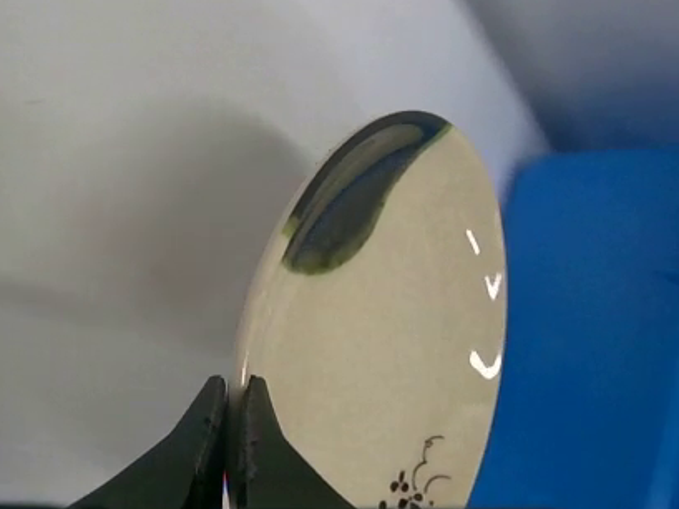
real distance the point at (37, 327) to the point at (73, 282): 0.02 metres.
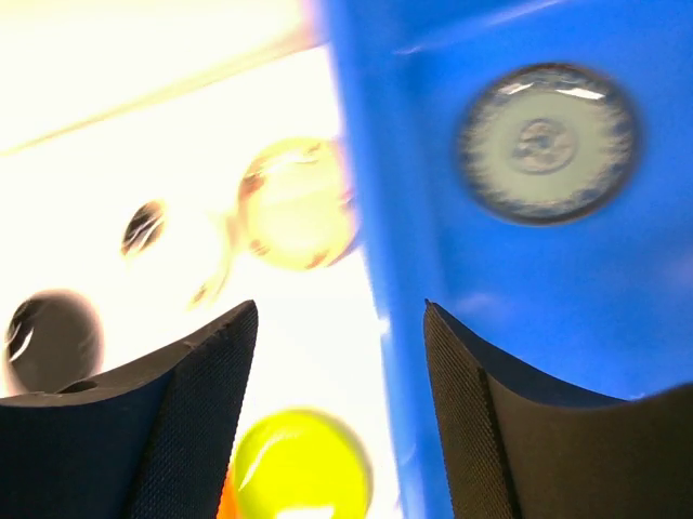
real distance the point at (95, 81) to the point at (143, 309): 0.28 metres.
